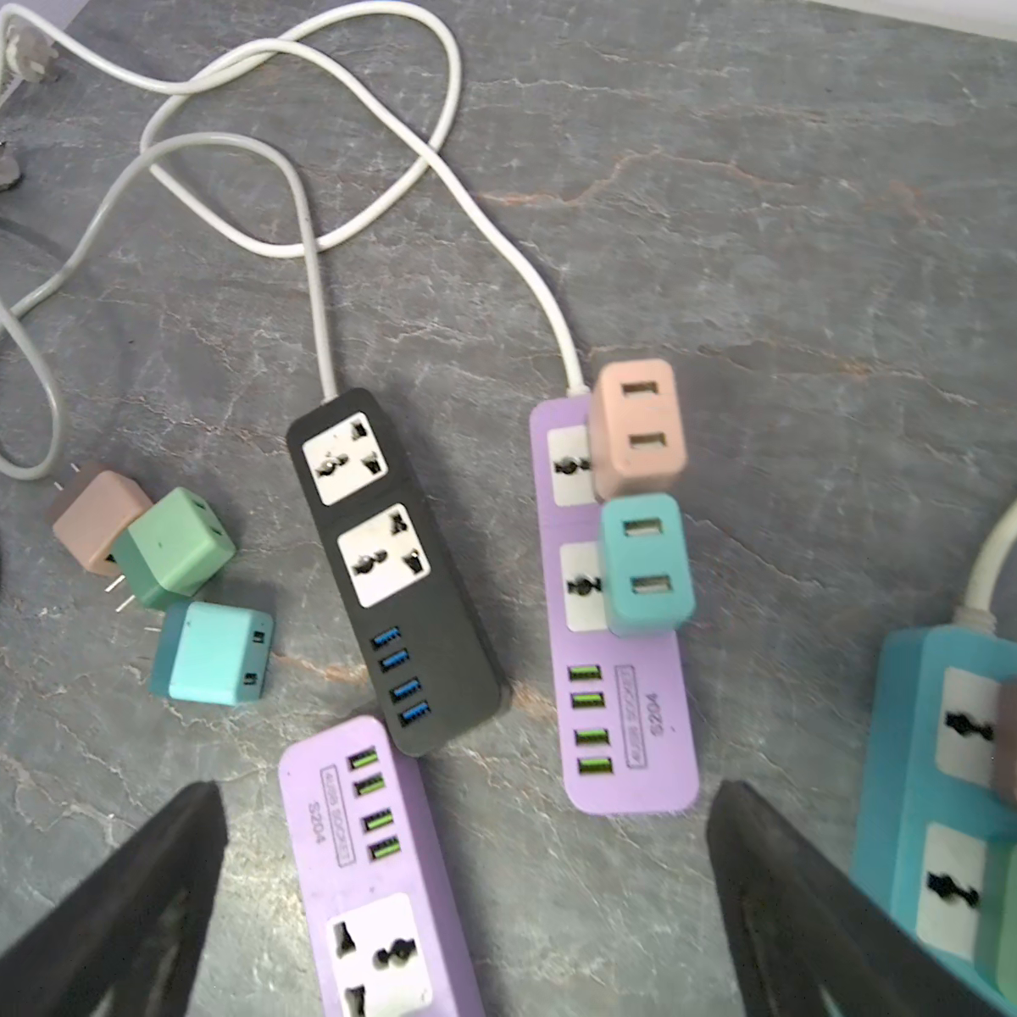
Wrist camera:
If a cloth were dragged sideways across the view toward the left, which would be the final one it met, the black power strip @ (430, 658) or the teal plug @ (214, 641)?
(A) the black power strip
(B) the teal plug
(B)

With image x growing to the right, if the target is the teal plug and the gripper is at the black power strip, is the error (target x minus gripper x) positive or negative?
(A) negative
(B) positive
(A)

